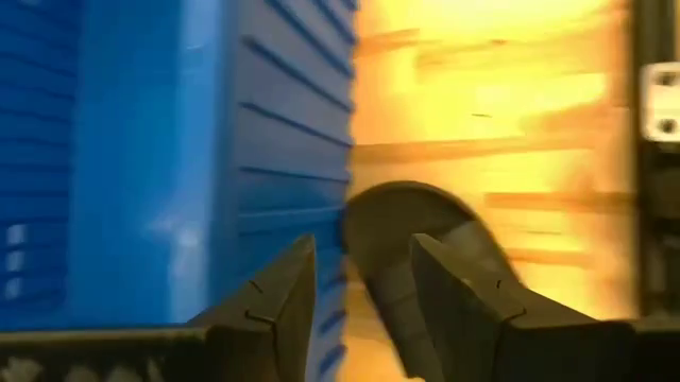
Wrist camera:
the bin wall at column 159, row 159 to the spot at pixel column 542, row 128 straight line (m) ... 0.38
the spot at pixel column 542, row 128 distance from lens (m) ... 0.26
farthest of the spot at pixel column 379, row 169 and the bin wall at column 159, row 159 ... bin wall at column 159, row 159
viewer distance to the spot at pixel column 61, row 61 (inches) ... 17
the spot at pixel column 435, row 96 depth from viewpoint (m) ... 0.30
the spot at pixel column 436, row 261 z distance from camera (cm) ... 9
